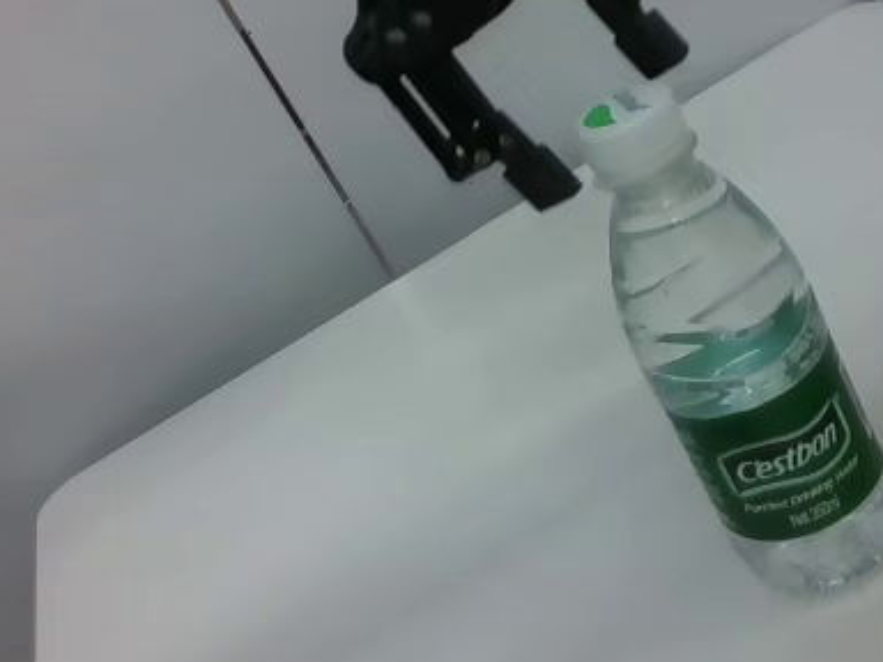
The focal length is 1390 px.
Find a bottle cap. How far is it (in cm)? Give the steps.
Location: (638, 132)
Edge pixels: (588, 158), (682, 110)
Size in pixels = √((682 − 588)² + (158 − 110)²) = 106 px
Physical size ≈ 3.1 cm
Depth = focal length × physical size ÷ size in pixels = 1390 × 3.1 ÷ 106 = 40.7 cm
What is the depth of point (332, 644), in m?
0.57
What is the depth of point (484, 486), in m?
0.62
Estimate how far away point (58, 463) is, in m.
0.83
